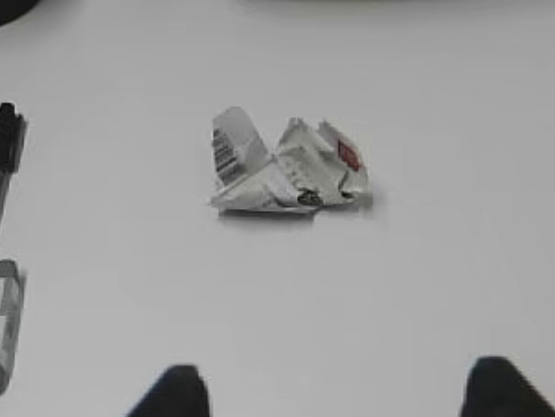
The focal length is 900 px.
Pixel 140,202 vs pixel 45,56: is the first one nearer the camera?
Answer: yes
Depth to pixel 372,52, please. No need to be exact. Spell it out.
Answer: four hundred seventy-nine millimetres
Depth to pixel 342,63, please. No need to be exact. Spell it out.
Answer: four hundred seventy-six millimetres
Tell me the distance between pixel 111,133 and pixel 45,56. No need to be exact. Spell it out.
Answer: seventy-four millimetres
